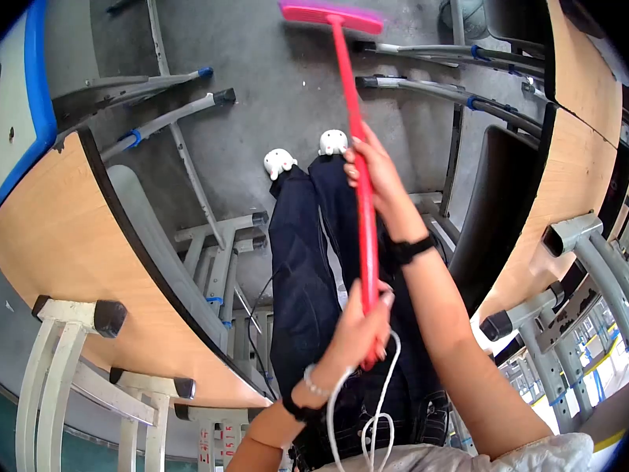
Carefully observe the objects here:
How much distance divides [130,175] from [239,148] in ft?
1.979

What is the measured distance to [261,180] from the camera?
36.42 inches

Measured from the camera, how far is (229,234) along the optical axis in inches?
35.88

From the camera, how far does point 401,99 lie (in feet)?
2.568

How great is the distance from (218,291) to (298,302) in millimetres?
330

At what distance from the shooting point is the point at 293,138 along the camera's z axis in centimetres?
85.2

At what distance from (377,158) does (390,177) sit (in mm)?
33

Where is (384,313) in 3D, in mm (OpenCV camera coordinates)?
(86, 93, 274)

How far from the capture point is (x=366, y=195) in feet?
1.063

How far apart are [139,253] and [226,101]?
0.701 metres

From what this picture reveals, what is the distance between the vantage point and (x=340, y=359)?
0.256 metres

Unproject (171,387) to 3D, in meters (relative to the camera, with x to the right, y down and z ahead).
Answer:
(-0.297, 0.313, 0.367)

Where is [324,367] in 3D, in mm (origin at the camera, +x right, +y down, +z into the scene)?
(13, 155, 258)

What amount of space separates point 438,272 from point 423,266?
0.021 meters

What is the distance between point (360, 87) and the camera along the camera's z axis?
2.387 feet

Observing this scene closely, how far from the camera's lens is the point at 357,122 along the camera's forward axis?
36.3 cm

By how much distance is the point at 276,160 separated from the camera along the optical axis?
83.0 cm
